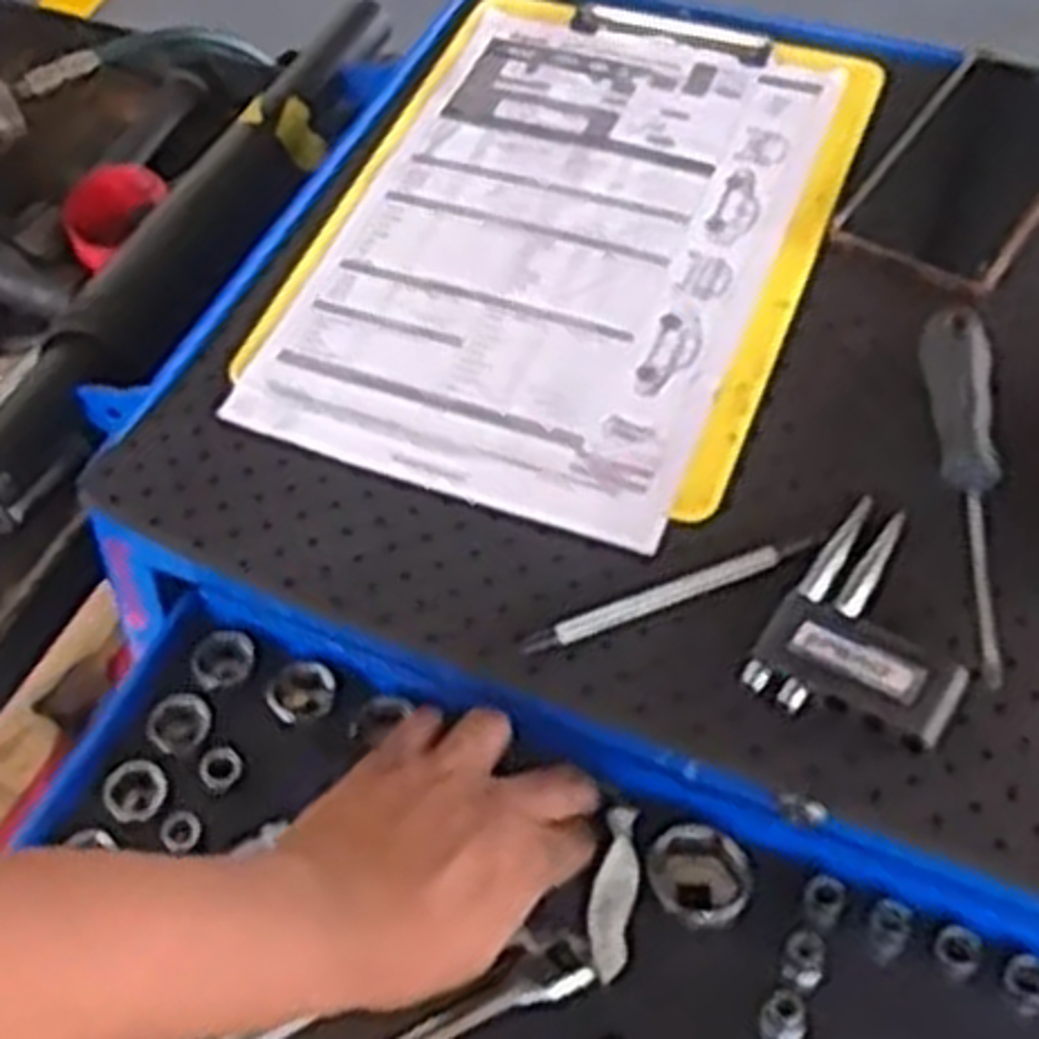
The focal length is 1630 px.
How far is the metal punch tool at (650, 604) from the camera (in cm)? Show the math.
Edges: (521, 649), (810, 541)
Real size across the line of sight ≈ 13.0 cm
Apparent size = √((810 − 521)² + (649 − 541)²) = 309 px
Distance from the camera = focal length × real size ÷ apparent size = 1630 × 13.0 ÷ 309 = 68.6 cm
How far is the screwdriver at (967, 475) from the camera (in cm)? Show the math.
Edges: (960, 304), (984, 685)
Real size across the line of sight ≈ 16.0 cm
Apparent size = √((984 − 960)² + (685 − 304)²) = 382 px
Distance from the camera = focal length × real size ÷ apparent size = 1630 × 16.0 ÷ 382 = 68.3 cm
